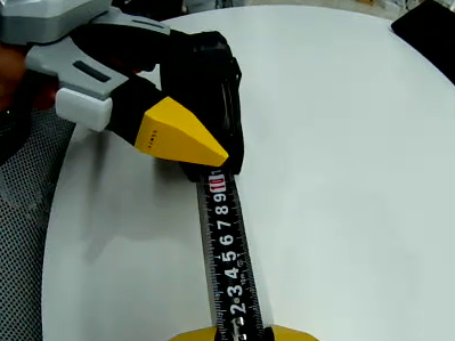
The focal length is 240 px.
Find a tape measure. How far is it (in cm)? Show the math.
Pixel: (230, 276)
Edges: (206, 264), (248, 256)
Span in the image = sqrt((248 - 206)**2 + (264 - 256)**2) = 43 px
Actual span ~ 2.2 cm
Depth = focal length * actual span / span in the image = 240 * 2.2 / 43 = 12.3 cm
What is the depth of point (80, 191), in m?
0.17
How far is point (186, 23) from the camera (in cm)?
33.3
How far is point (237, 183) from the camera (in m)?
0.17
